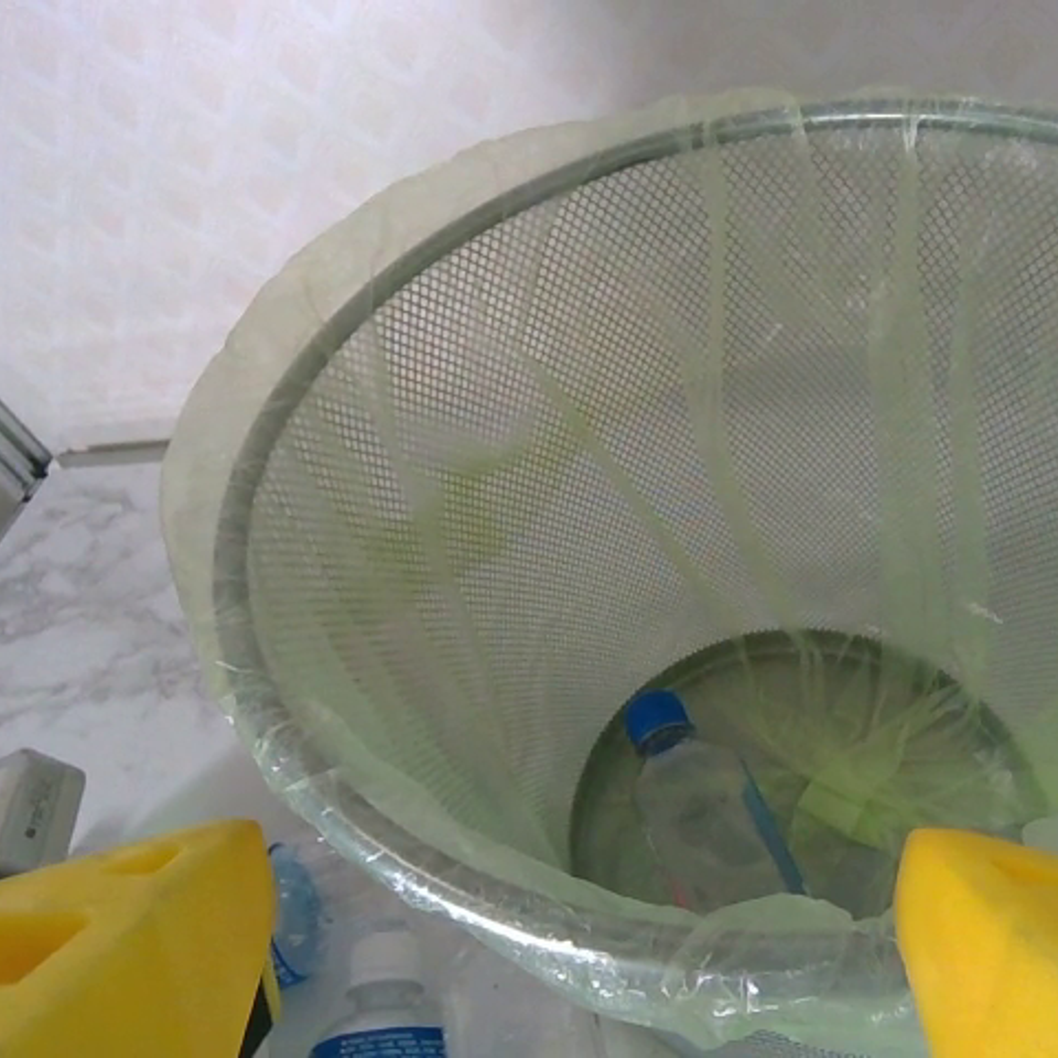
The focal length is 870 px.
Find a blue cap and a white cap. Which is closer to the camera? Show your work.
Blue cap: pixel (655, 710), depth ≈ 43.8 cm
White cap: pixel (382, 957), depth ≈ 37.5 cm
Depths: 37.5 < 43.8
Closer to the camera: white cap
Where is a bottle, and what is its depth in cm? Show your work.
Pixel: (715, 836)
Endpoints: (643, 828), (752, 780)
Apparent size = √((752 − 643)² + (828 − 780)²) = 119 px
Actual size ≈ 5.8 cm
Depth = focal length × actual size / apparent size = 870 × 5.8 / 119 = 42.4 cm
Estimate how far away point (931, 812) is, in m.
0.396
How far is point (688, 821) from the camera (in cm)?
41.4
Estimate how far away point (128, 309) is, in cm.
66.4
